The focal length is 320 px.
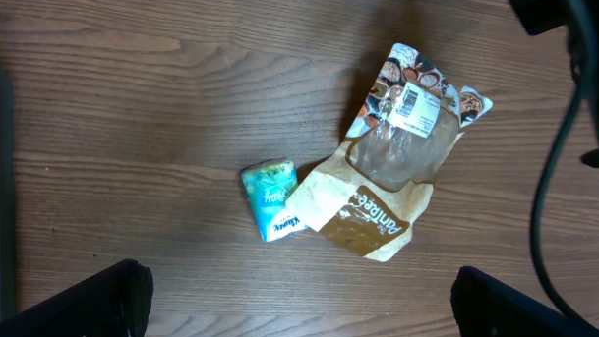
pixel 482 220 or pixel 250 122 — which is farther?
pixel 482 220

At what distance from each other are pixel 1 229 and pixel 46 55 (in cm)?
16.2

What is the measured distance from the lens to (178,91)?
315 mm

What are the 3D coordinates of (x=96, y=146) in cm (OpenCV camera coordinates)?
(-19.6, -2.1, 30.7)

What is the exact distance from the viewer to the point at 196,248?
0.334 m

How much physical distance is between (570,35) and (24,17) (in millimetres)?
422

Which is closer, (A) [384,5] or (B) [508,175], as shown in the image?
(A) [384,5]

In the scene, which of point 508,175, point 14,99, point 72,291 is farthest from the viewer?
point 508,175

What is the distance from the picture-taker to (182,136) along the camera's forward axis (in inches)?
12.59

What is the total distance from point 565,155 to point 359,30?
311 millimetres

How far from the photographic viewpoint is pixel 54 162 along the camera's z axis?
11.89 inches

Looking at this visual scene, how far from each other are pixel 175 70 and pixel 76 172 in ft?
0.452

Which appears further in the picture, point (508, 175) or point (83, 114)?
point (508, 175)

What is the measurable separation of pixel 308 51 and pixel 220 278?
0.258 meters

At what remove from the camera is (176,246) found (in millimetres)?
330

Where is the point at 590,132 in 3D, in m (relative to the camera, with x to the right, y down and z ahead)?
(0.375, -0.047, 0.406)

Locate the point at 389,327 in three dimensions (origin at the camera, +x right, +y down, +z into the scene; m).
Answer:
(0.109, 0.193, 0.385)

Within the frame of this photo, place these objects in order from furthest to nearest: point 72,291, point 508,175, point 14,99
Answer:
1. point 508,175
2. point 14,99
3. point 72,291

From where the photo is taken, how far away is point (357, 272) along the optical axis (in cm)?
36.9

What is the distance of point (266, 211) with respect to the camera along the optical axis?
314 mm

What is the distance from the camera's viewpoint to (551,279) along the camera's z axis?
1.377 ft

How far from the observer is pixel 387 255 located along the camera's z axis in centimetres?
35.3

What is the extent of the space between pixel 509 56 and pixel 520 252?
247 mm
